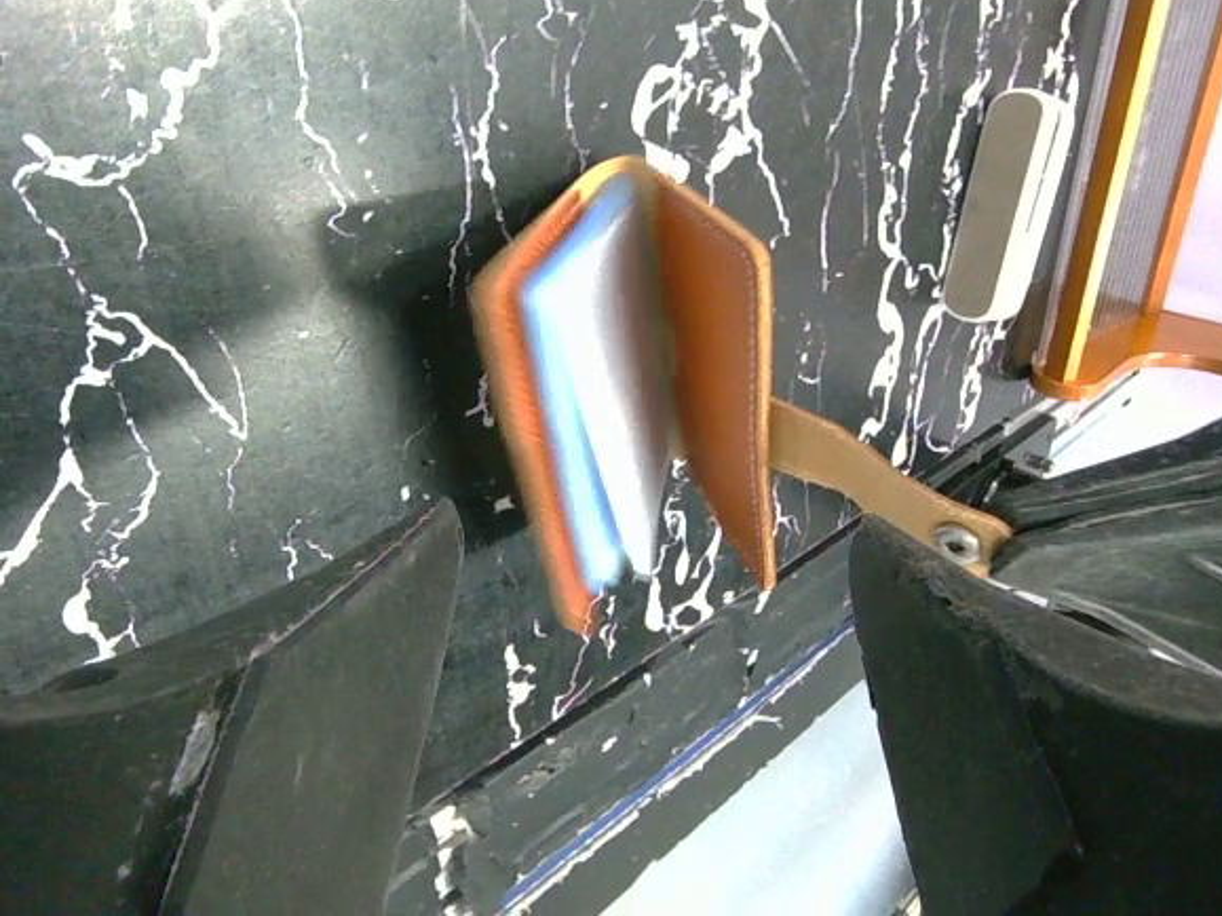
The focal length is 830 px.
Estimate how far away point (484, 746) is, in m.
0.272
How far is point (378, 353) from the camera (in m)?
0.198
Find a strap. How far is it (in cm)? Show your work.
Position in the image: (874, 482)
Opposite edges: (771, 429), (997, 547)
Span in the image = sqrt((997 - 771)**2 + (547 - 429)**2) = 255 px
Actual span ~ 5.7 cm
Distance = focal length * actual span / span in the image = 830 * 5.7 / 255 = 18.6 cm
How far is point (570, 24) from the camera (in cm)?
20.6
